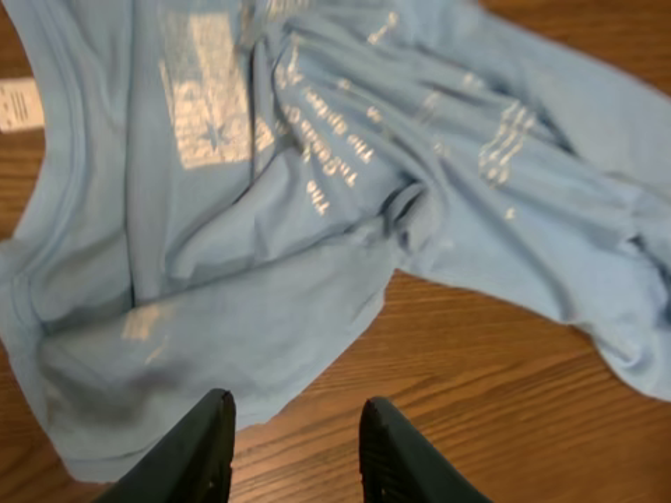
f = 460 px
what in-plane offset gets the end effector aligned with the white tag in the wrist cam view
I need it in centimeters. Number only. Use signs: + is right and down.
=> -15.4, -3.4
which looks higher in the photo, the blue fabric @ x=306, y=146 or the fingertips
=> The blue fabric @ x=306, y=146.
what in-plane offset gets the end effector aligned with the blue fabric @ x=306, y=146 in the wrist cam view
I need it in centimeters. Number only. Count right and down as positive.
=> +0.4, -0.5
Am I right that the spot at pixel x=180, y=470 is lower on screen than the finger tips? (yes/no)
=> Yes.
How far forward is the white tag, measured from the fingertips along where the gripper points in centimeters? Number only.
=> 18.3
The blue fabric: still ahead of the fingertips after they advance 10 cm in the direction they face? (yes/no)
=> Yes.
